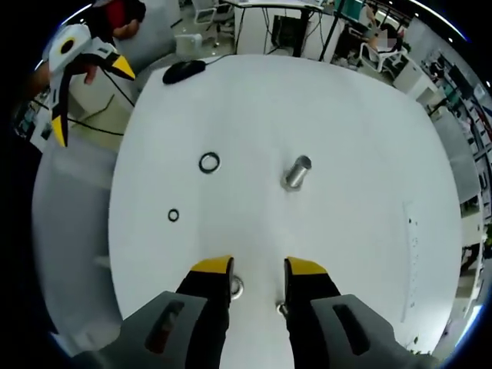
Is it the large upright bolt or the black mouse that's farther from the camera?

The black mouse.

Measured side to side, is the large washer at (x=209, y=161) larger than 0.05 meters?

No.

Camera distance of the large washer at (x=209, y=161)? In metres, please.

~0.234 meters.

